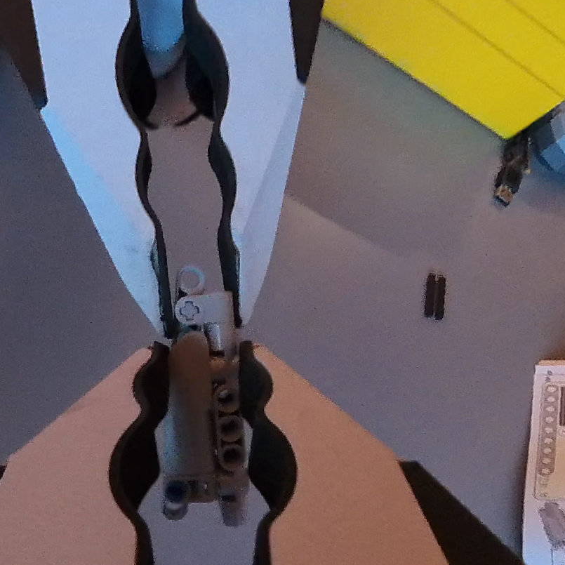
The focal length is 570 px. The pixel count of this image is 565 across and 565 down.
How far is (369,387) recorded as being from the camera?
323 mm

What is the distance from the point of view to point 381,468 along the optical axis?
0.09 metres

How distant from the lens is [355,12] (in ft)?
1.47

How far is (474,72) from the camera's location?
0.47 metres
